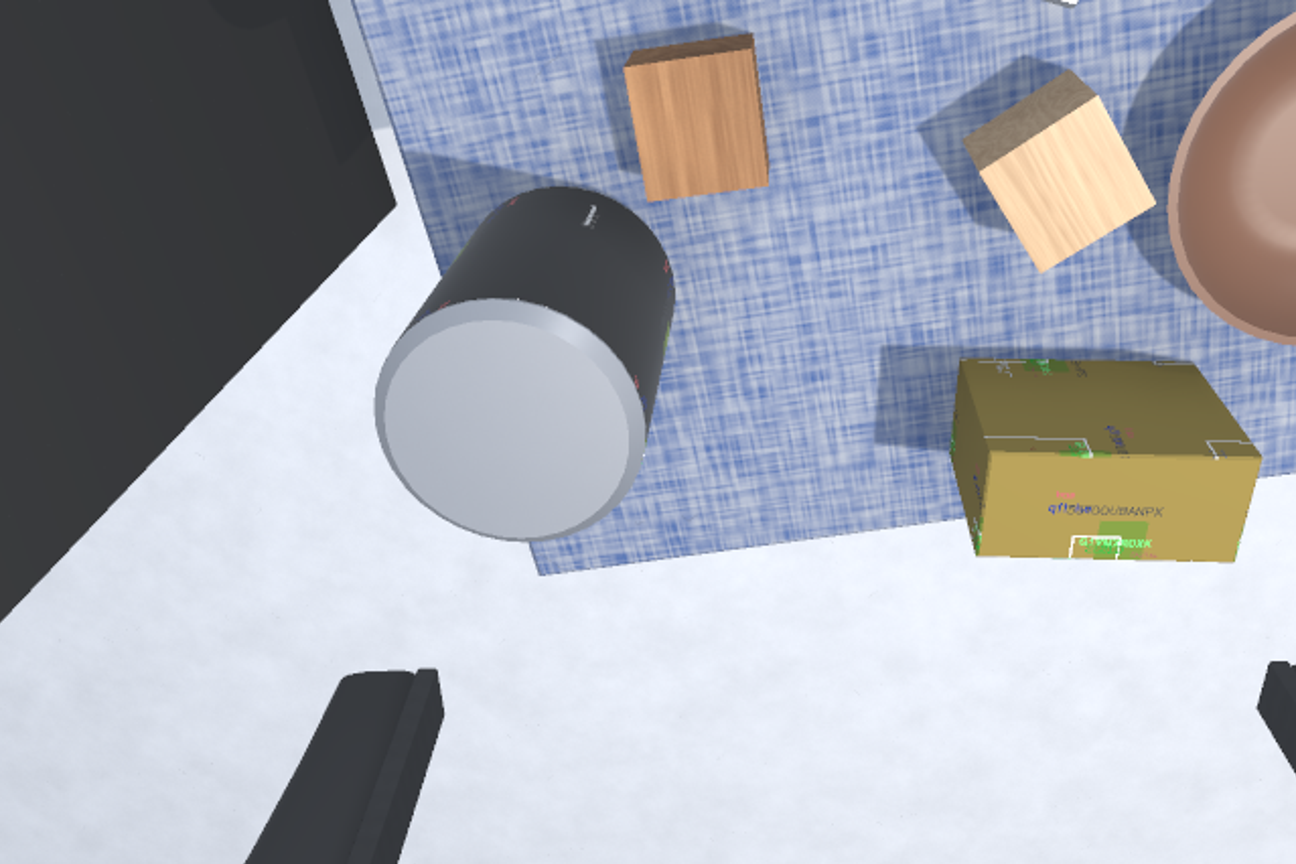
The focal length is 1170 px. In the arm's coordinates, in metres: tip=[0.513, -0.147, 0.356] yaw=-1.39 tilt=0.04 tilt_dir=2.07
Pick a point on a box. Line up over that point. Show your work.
Box: pixel (1100, 461)
Spot straight below the gripper: (801, 50)
Offset right in the image ≈ 0.091 m
Offset up in the image ≈ -0.106 m
Image right, in the arm's axes = (cos(yaw), sin(yaw)) = (cos(-1.39), sin(-1.39)) = (0.180, -0.984)
Image up, in the arm's axes = (-sin(yaw), cos(yaw)) = (0.984, 0.180)
Move = offset right * image right + offset up * image up = 0.091 * (0.180, -0.984) + (-0.106) * (0.984, 0.180) = (-0.088, -0.109) m
New position = tip + move = (0.513, -0.147) + (-0.088, -0.109) = (0.425, -0.256) m
Length of the move = sqrt((-0.088)^2 + (-0.109)^2) = 0.140 m
Already lined up (within 0.02 m)? 0.140 >= 0.02, so no
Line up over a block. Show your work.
Block: pixel (698, 116)
Spot straight below the gripper: (801, 50)
Offset right in the image ≈ -0.031 m
Offset up in the image ≈ -0.014 m
Image right, in the arm's axes = (cos(yaw), sin(yaw)) = (cos(-1.39), sin(-1.39)) = (0.180, -0.984)
Image up, in the arm's axes = (-sin(yaw), cos(yaw)) = (0.984, 0.180)
Move = offset right * image right + offset up * image up = -0.031 * (0.180, -0.984) + (-0.014) * (0.984, 0.180) = (-0.019, 0.028) m
New position = tip + move = (0.513, -0.147) + (-0.019, 0.028) = (0.494, -0.119) m
Length of the move = sqrt((-0.019)^2 + 0.028^2) = 0.034 m
Already lined up (within 0.02 m)? 0.034 >= 0.02, so no
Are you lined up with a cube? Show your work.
Cube: pixel (1059, 169)
Spot straight below the gripper: (801, 50)
Offset right in the image ≈ 0.076 m
Offset up in the image ≈ -0.026 m
Image right, in the arm's axes = (cos(yaw), sin(yaw)) = (cos(-1.39), sin(-1.39)) = (0.180, -0.984)
Image up, in the arm's axes = (-sin(yaw), cos(yaw)) = (0.984, 0.180)
Move = offset right * image right + offset up * image up = 0.076 * (0.180, -0.984) + (-0.026) * (0.984, 0.180) = (-0.012, -0.079) m
New position = tip + move = (0.513, -0.147) + (-0.012, -0.079) = (0.501, -0.226) m
Length of the move = sqrt((-0.012)^2 + (-0.079)^2) = 0.080 m
Lined up (within 0.02 m)? 0.080 >= 0.02, so no
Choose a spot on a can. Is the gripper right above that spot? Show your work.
Can: pixel (532, 370)
Spot straight below the gripper: (801, 50)
Offset right in the image ≈ -0.070 m
Offset up in the image ≈ -0.059 m
Image right, in the arm's axes = (cos(yaw), sin(yaw)) = (cos(-1.39), sin(-1.39)) = (0.180, -0.984)
Image up, in the arm's axes = (-sin(yaw), cos(yaw)) = (0.984, 0.180)
Move = offset right * image right + offset up * image up = -0.070 * (0.180, -0.984) + (-0.059) * (0.984, 0.180) = (-0.071, 0.058) m
New position = tip + move = (0.513, -0.147) + (-0.071, 0.058) = (0.442, -0.089) m
Length of the move = sqrt((-0.071)^2 + 0.058^2) = 0.092 m
Lined up (within 0.02 m)? 0.092 >= 0.02, so no
